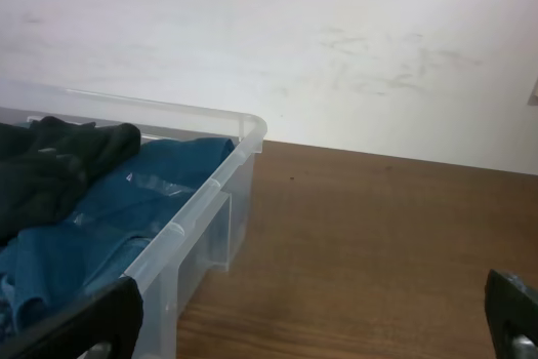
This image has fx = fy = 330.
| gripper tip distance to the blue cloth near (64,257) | 18.3 centimeters |
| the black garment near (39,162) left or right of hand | left |
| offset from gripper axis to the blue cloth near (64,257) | 14.7 centimeters to the left / 6.2 centimeters down |
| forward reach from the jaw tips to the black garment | 15.5 centimeters |
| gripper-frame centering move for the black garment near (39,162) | 19.6 centimeters to the left / 2.4 centimeters down |
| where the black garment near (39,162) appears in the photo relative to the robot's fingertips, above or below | above |
